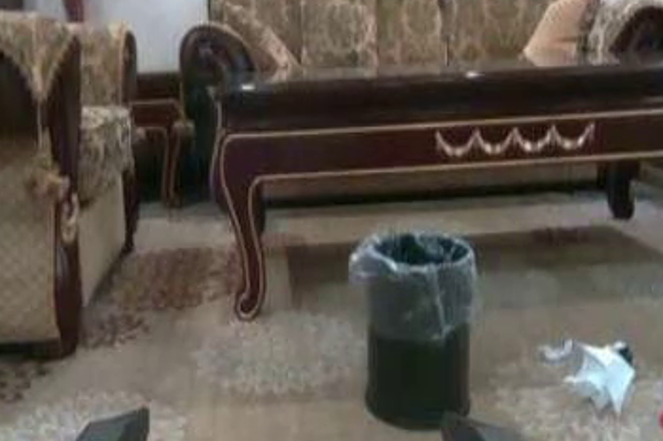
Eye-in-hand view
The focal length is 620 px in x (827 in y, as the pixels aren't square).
Any idea how wide the bin is?
(a) 0.10 m (b) 0.20 m (c) 0.14 m (d) 0.07 m

b

Tell me the distance between the camera and the table.
(a) 0.36 m (b) 0.78 m (c) 1.69 m

c

